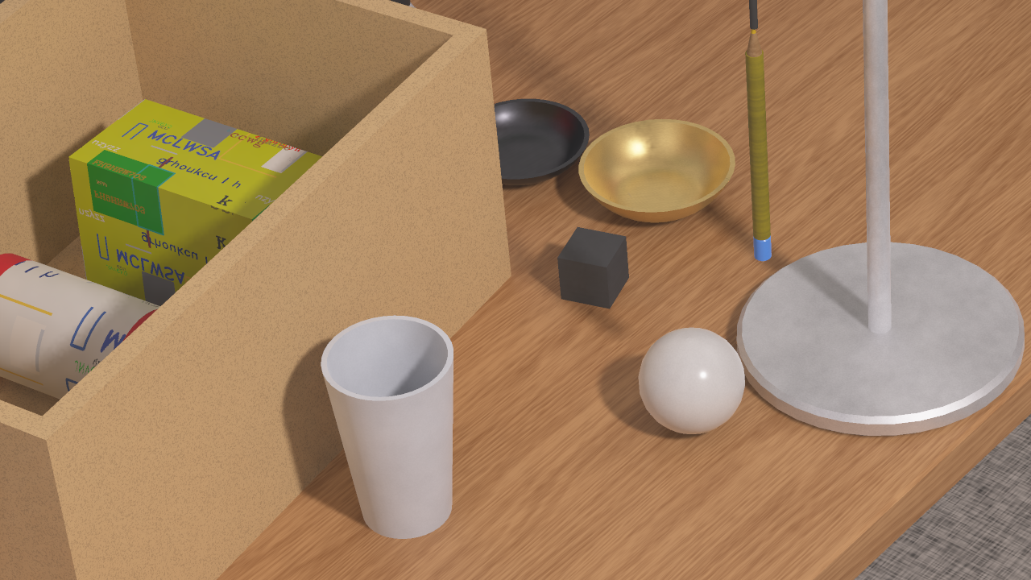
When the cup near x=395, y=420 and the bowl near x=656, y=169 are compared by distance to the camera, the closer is the cup.
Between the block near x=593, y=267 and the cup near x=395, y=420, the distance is 0.2 m.
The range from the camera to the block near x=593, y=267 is 1.9 m.
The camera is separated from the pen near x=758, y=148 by 1.7 m.
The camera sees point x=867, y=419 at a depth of 1.8 m.
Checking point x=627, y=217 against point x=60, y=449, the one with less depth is point x=60, y=449.
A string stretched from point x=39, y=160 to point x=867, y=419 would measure 0.5 m.
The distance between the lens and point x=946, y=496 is 3.0 m.
